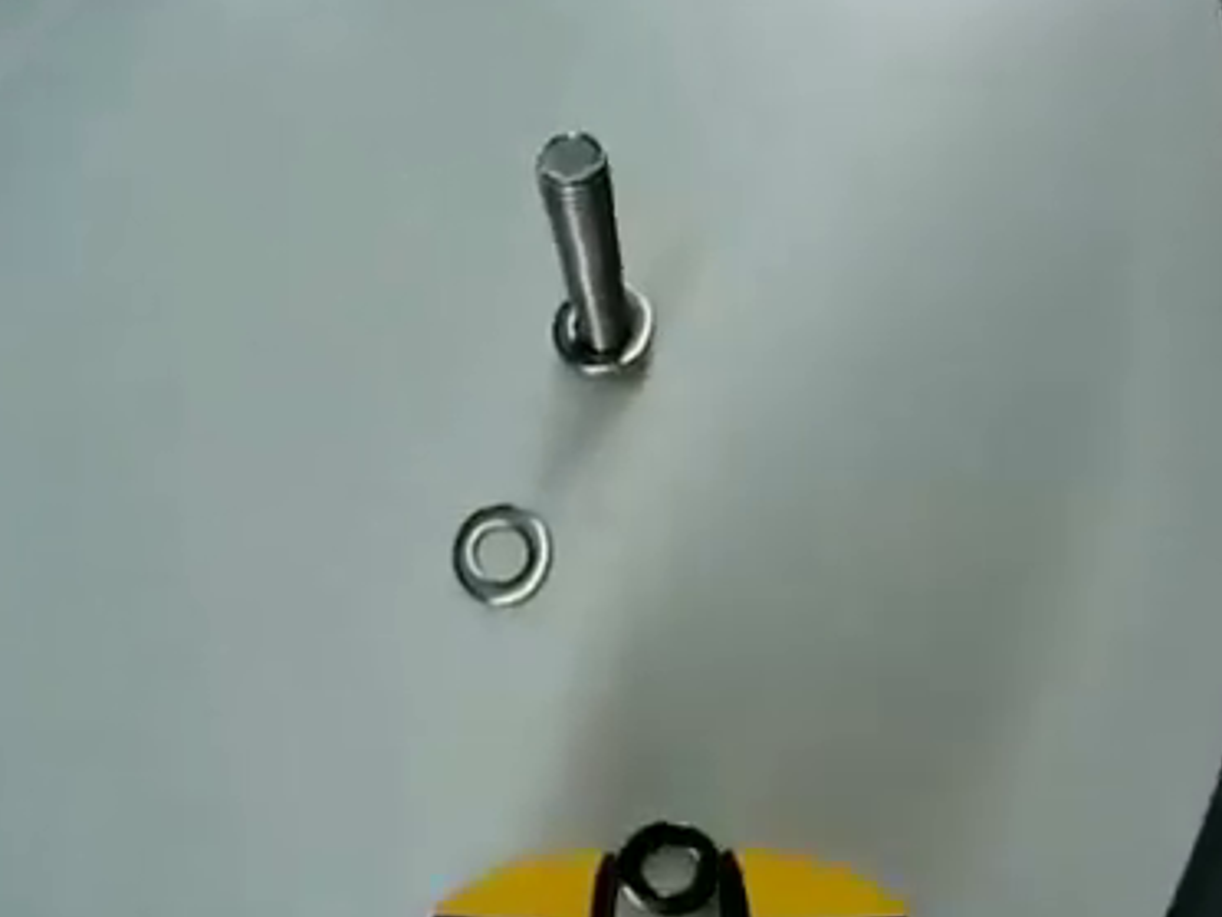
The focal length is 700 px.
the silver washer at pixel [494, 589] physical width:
0.8 inches
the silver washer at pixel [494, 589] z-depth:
5.2 inches
